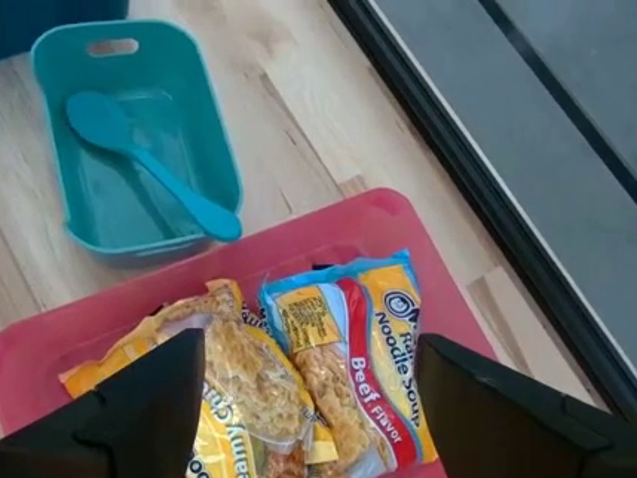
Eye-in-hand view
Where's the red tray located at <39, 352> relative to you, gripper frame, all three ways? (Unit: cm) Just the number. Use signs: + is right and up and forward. -13.8, -8.2, +13.8
